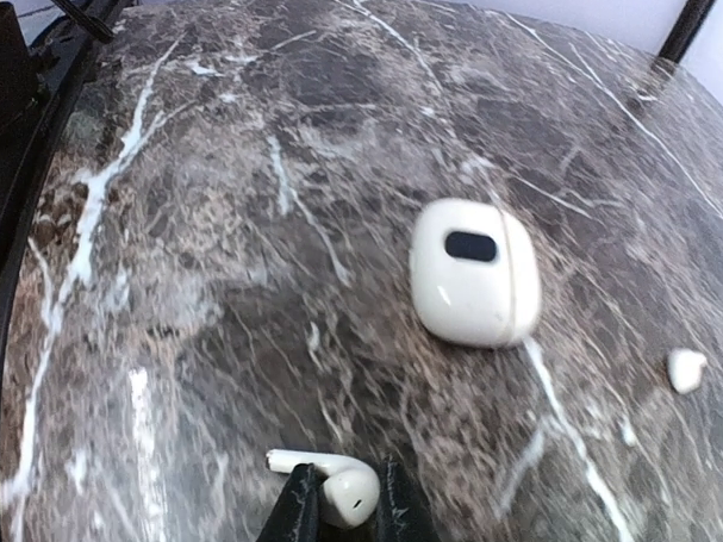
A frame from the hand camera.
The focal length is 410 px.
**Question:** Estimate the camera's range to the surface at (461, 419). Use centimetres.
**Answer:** 12.0 cm

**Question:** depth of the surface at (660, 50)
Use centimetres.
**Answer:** 46.2 cm

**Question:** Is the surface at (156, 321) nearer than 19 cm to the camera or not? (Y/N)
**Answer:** Y

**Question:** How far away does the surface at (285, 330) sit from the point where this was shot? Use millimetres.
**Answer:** 127 mm

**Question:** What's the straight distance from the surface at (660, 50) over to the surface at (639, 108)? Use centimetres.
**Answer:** 36.8 cm

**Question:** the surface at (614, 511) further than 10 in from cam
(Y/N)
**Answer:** N

